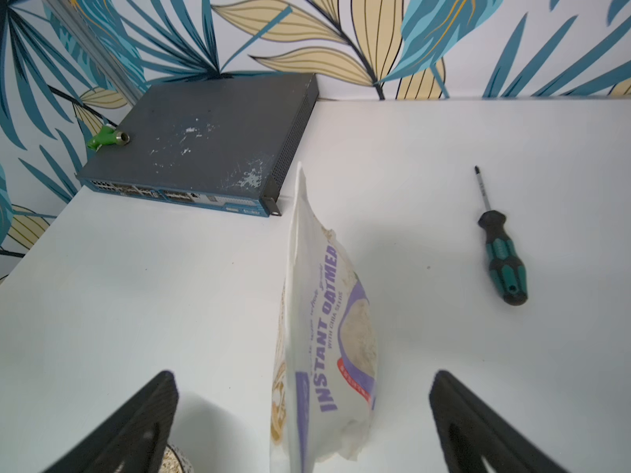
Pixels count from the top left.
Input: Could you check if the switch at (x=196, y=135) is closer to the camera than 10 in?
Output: nope
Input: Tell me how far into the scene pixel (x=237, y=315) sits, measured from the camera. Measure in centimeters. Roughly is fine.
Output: Pixel (x=237, y=315) sits about 35 cm away.
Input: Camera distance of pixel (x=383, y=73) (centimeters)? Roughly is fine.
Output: Close to 48 cm.
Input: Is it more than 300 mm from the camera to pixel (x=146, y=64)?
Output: yep
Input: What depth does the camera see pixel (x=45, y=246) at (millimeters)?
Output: Roughly 501 mm.
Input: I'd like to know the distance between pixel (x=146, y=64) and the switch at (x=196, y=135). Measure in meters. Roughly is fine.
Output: Roughly 0.30 m.
